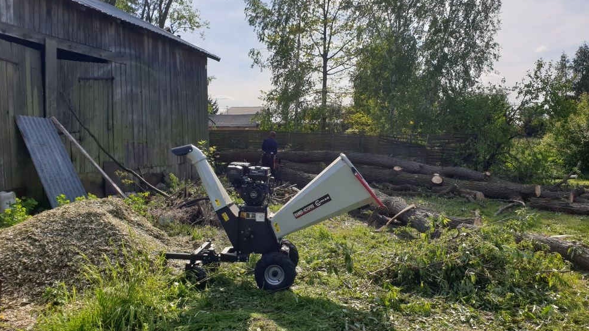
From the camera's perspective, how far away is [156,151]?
11.8m

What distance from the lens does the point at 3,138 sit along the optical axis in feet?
24.4

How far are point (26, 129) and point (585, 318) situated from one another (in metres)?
9.05

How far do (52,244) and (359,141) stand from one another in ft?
48.0

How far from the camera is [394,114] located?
71.9ft

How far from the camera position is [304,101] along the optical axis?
74.9 ft

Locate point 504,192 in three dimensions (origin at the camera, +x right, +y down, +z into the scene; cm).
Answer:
(631, 80, 1242)

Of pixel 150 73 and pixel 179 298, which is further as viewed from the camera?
pixel 150 73

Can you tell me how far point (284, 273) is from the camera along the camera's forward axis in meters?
4.61

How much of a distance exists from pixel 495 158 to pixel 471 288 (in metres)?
14.0

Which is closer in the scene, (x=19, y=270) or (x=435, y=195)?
(x=19, y=270)

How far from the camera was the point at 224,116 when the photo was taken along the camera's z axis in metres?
52.8

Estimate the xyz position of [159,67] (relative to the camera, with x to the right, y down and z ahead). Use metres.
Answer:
(-3.85, -2.80, 11.79)

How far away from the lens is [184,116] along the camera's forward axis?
517 inches

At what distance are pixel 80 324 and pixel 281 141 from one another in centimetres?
1592

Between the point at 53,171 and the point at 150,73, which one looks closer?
the point at 53,171

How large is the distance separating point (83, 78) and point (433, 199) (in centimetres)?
994

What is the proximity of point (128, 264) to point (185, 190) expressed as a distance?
463 cm

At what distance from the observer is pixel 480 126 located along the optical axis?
1747 cm

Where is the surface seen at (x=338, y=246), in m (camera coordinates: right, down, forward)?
(0.70, 1.29, 6.56)

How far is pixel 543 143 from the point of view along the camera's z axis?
70.4 feet

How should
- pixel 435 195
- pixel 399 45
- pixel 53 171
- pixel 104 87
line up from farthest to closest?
pixel 399 45
pixel 435 195
pixel 104 87
pixel 53 171

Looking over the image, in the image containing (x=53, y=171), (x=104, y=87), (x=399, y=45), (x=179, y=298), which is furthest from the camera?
(x=399, y=45)
